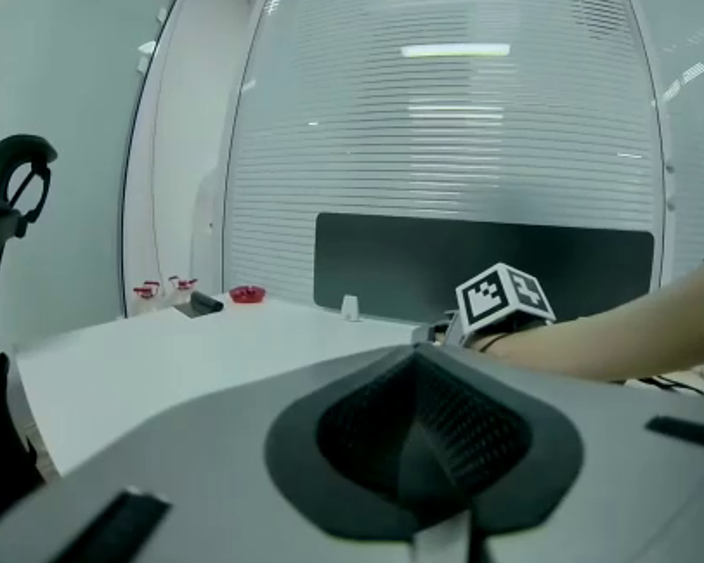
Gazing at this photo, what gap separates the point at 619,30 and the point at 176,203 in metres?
2.125

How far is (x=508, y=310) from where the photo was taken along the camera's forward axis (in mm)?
232

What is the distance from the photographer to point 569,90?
369 millimetres

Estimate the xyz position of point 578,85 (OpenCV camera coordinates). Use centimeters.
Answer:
(52.9, -45.1, 35.5)

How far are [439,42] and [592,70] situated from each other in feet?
1.364

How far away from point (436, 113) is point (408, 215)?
267 mm

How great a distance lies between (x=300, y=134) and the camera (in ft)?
2.195

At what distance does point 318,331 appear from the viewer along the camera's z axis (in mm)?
581

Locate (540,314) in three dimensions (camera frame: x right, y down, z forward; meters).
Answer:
(0.194, 0.044, 0.235)

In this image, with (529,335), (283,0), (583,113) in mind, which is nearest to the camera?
(529,335)

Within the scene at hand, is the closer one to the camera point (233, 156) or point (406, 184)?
point (406, 184)

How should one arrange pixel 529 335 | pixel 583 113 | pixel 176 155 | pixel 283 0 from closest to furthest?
1. pixel 529 335
2. pixel 583 113
3. pixel 283 0
4. pixel 176 155

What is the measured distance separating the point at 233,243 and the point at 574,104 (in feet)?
3.410

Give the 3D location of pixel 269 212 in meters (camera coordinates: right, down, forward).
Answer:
(-0.244, -0.193, 0.747)

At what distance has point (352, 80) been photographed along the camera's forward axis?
0.582 meters

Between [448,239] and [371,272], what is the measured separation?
0.633 feet

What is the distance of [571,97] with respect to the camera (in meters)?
0.372

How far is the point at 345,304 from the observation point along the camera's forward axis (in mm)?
648

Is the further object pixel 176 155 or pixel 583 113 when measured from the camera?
pixel 176 155

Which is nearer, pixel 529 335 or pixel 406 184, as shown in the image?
pixel 529 335

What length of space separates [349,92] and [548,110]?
1.724ft

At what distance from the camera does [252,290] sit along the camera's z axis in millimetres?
763

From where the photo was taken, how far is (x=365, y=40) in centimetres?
54.5
